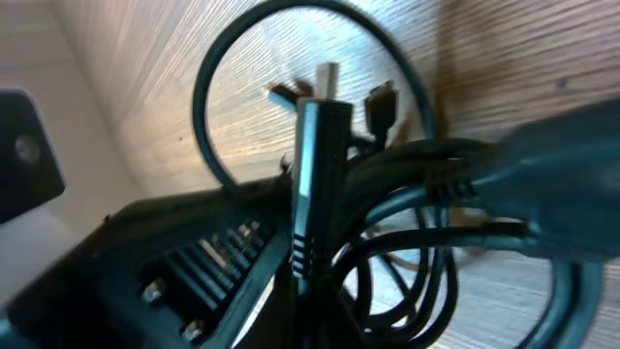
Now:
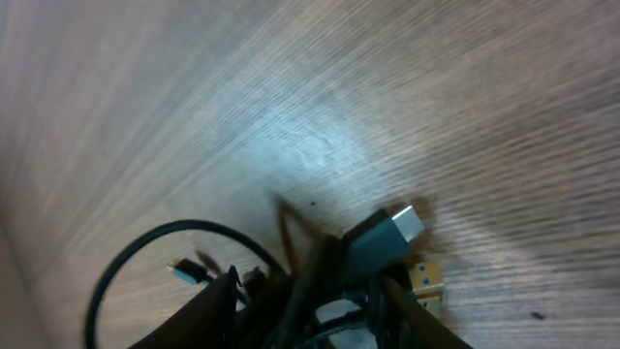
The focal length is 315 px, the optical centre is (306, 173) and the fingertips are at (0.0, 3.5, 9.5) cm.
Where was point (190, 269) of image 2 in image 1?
[287, 94]
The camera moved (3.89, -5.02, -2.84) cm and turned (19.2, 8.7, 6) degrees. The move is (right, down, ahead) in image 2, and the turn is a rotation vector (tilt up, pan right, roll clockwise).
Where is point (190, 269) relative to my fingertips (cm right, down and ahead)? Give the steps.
Match in image 1: (287, 94)
Lens distortion: small
Corrected for the turn = (287, 94) rotated by (-19.2, -8.7, -6) degrees = (236, 206)
Shift in y = 206 − 269 = -63 px
Pixels from centre = 206 − 173 = 33 px
Depth = (focal length × move down − pixels from centre × move ahead) ÷ shift = (315 × (-5.02) − 33 × (-2.84)) ÷ (-63) = (-1581.3 − (-93.72)) ÷ (-63) = -1487.58 ÷ (-63) = 23.6 cm
Right of the camera = (x − centre x) × depth ÷ focal length = (190 − 306) × 23.6 ÷ 315 = -8.7 cm
Down from the camera = (y − centre y) × depth ÷ focal length = (269 − 173) × 23.6 ÷ 315 = 7.2 cm
From the fingertips = (right, down, depth) − fingertips = (-8.7, 7.2, 23.6) − (0.0, 3.5, 9.5) = (-8.7, 3.7, 14.1) cm
Between the fingers? no
